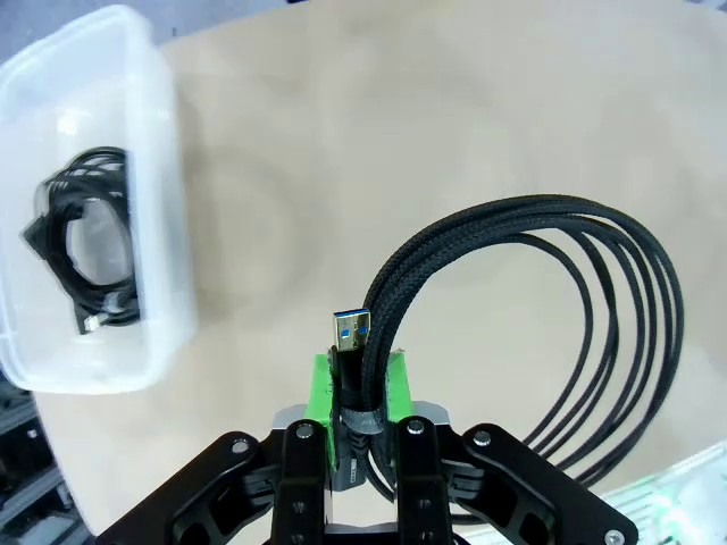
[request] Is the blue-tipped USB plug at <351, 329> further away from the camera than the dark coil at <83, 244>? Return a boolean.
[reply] False
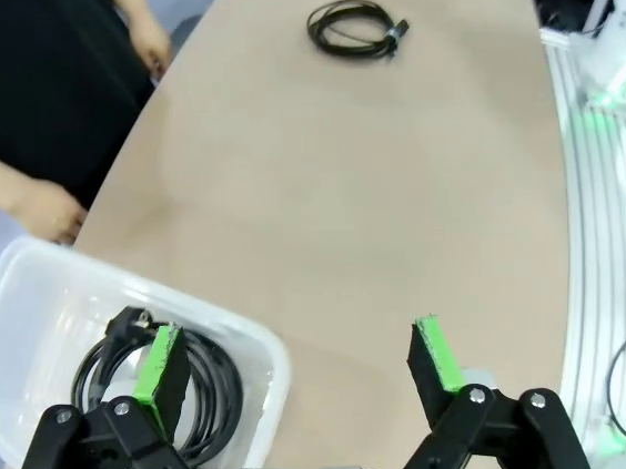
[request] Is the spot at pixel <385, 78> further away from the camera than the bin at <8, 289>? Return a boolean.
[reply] True
